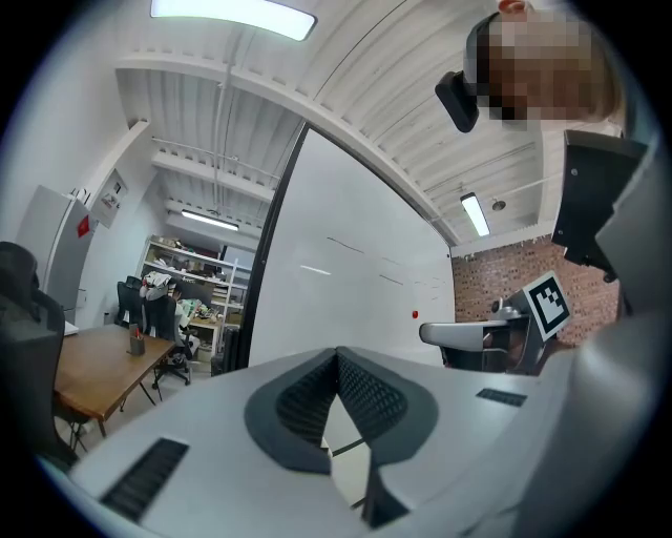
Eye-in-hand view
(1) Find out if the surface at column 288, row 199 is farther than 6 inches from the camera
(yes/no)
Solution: yes
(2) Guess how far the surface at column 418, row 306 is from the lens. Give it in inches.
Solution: 24.7 inches
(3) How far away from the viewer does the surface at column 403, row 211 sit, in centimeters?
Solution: 70.7 centimeters
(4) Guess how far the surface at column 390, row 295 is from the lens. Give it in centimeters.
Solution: 51.0 centimeters
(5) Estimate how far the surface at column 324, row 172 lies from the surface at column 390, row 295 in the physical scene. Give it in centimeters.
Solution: 44.0 centimeters
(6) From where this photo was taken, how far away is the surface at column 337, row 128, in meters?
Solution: 1.315 meters
